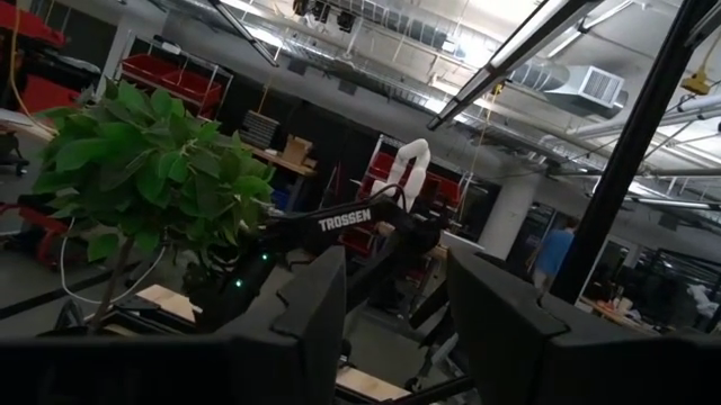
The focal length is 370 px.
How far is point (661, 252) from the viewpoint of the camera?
4922 millimetres

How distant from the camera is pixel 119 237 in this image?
1.212ft

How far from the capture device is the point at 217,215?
1.247 feet

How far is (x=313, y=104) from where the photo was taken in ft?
17.596

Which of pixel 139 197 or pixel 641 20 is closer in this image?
pixel 139 197

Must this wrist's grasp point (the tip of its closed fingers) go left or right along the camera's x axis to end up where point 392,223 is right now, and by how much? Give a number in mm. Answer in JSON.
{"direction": "right", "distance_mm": 43}

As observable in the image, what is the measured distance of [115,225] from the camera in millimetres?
343

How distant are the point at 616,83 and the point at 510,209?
2055 mm

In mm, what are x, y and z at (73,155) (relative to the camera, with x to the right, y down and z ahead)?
(-247, -43, 307)

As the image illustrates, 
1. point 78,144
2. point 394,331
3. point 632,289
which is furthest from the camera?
point 632,289

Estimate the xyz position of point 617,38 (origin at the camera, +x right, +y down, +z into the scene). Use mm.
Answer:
(2343, -1541, 3319)

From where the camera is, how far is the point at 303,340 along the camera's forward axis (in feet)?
0.202

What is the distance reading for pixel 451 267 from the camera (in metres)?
0.101

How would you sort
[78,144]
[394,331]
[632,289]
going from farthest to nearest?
1. [632,289]
2. [394,331]
3. [78,144]

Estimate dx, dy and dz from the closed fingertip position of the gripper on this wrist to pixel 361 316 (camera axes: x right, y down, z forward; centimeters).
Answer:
(-2.9, 86.9, 281.3)

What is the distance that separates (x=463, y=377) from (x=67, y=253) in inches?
113.30

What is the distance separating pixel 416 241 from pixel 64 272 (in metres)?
2.773

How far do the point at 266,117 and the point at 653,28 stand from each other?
4504 millimetres

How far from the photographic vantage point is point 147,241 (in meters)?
0.353

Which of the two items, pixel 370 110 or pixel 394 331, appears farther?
pixel 370 110

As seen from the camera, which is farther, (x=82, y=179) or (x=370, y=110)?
(x=370, y=110)

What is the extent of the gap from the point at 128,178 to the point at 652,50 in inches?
169.39

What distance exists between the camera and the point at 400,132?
5.351 m

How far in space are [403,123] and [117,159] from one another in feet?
17.154

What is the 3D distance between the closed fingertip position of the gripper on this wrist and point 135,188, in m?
0.310

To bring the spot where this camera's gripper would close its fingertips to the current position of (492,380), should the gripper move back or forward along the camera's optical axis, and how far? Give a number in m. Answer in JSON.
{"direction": "back", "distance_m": 0.032}

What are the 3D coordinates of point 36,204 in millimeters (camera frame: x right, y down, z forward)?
(-2293, -12, 2530)
